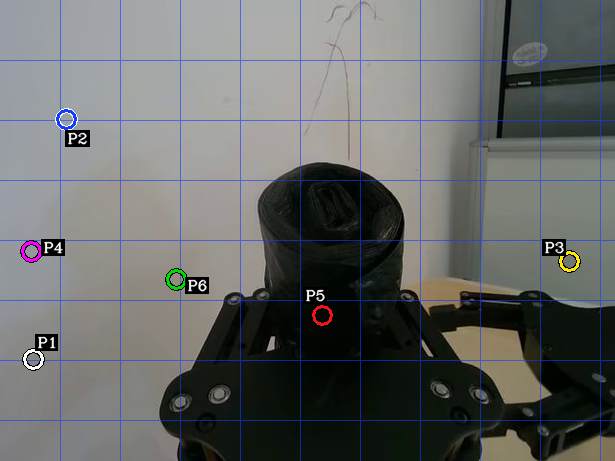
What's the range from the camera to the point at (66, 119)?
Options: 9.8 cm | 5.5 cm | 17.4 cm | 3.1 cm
17.4 cm
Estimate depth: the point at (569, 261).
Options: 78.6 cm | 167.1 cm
78.6 cm
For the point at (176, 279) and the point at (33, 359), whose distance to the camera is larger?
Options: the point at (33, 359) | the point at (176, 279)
the point at (176, 279)
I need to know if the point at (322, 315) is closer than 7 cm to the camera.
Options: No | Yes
No
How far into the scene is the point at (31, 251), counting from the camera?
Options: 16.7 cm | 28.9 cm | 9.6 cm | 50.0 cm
16.7 cm
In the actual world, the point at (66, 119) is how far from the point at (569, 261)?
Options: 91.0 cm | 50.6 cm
91.0 cm
